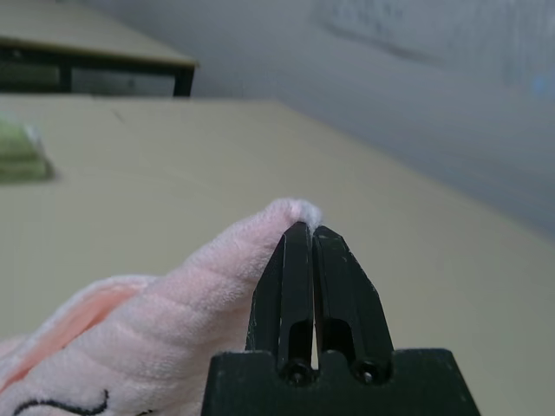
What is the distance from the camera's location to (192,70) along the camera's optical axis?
4.283 ft

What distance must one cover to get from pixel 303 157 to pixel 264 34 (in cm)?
102.7

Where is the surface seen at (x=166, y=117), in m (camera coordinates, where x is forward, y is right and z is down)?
(0.725, -0.226, -0.194)

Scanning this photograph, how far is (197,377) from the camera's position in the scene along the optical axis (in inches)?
5.58

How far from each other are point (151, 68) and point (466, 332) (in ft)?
3.943

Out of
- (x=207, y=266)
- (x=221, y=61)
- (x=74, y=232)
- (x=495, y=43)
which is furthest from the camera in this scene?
(x=221, y=61)

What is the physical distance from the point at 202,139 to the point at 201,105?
0.259 m

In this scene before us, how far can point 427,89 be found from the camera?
118.8 cm

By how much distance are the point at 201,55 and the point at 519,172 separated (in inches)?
60.71

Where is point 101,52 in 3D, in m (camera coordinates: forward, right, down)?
(1.043, -0.528, -0.482)

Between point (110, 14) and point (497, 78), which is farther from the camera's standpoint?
point (110, 14)

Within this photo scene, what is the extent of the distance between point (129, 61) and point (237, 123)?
0.540 meters

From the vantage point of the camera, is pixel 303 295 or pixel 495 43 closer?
pixel 303 295

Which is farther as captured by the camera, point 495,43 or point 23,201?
point 495,43

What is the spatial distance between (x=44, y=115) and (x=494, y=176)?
1257 mm

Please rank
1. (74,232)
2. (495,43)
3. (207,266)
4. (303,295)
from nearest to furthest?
(303,295) < (207,266) < (74,232) < (495,43)

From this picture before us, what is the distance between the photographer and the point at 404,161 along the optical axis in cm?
130.3

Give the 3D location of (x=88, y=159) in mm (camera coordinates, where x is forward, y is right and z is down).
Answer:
(473, -257, -68)

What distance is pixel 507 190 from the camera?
3.674 feet

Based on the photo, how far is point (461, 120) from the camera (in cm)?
114.8

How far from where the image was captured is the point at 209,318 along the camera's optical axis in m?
0.138

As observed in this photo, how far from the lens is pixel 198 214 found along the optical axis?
43.9cm

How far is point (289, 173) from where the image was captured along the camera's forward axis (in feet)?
2.178
